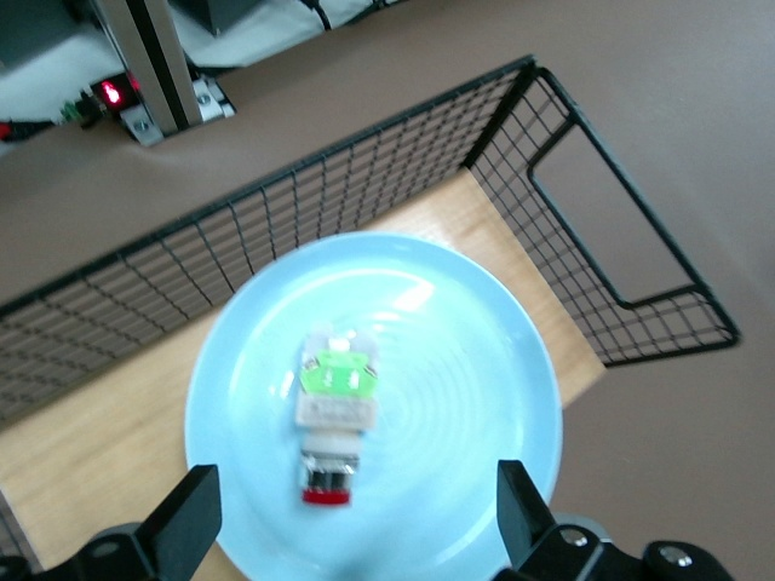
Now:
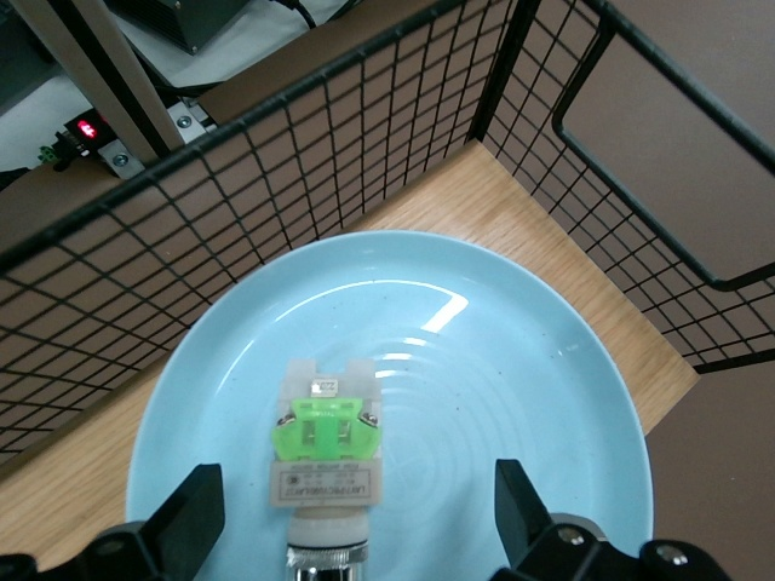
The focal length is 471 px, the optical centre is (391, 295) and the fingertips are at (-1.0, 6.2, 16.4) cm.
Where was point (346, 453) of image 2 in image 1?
[353, 392]
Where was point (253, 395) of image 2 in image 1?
[280, 346]
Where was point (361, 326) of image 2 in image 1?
[364, 303]
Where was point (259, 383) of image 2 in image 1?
[285, 338]
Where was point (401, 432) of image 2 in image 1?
[387, 384]
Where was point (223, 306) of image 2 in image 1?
[265, 278]
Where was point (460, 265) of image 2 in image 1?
[445, 267]
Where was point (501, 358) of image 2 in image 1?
[466, 340]
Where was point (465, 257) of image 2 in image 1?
[450, 261]
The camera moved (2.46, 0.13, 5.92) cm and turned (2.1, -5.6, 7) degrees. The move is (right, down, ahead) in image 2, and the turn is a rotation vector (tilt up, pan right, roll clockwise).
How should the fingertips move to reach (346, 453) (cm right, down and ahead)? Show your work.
Match in image 1: (353, 392)
Lens distortion: small
Corrected for the turn = (353, 392) rotated by (-2.1, 5.6, -7) degrees = (412, 411)
Disparity in x = 412 - 346 = 66 px
Pixels from centre = 412 - 391 = 21 px
Depth = (focal length × move right - pixels from centre × move ahead) / disparity = (471 × 2.46 - 21 × 5.92) / 66 = (1158.66 - 124.32) / 66 = 1034.34 / 66 = 15.7 cm
Right of the camera = (x - centre x) × depth / focal length = (346 - 391) × 15.7 / 471 = -1.5 cm
Down from the camera = (y - centre y) × depth / focal length = (453 - 295) × 15.7 / 471 = 5.3 cm
Offset = (right, down, depth) - fingertips = (-1.5, 5.3, 15.7) - (-1.0, 6.2, 16.4) = (-0.5, -0.9, -0.7) cm
Between the fingers? yes
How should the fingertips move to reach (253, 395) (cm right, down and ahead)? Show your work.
Match in image 1: (280, 346)
Lens distortion: small
Corrected for the turn = (280, 346) rotated by (-2.1, 5.6, -7) degrees = (335, 373)
Disparity in x = 335 - 253 = 82 px
Pixels from centre = 335 - 391 = -56 px
Depth = (focal length × move right - pixels from centre × move ahead) / disparity = (471 × 2.46 - (-56) × 5.92) / 82 = (1158.66 - (-331.52)) / 82 = 1490.18 / 82 = 18.2 cm
Right of the camera = (x - centre x) × depth / focal length = (253 - 391) × 18.2 / 471 = -5.3 cm
Down from the camera = (y - centre y) × depth / focal length = (395 - 295) × 18.2 / 471 = 3.9 cm
Offset = (right, down, depth) - fingertips = (-5.3, 3.9, 18.2) - (-1.0, 6.2, 16.4) = (-4.3, -2.3, 1.8) cm
Between the fingers? no
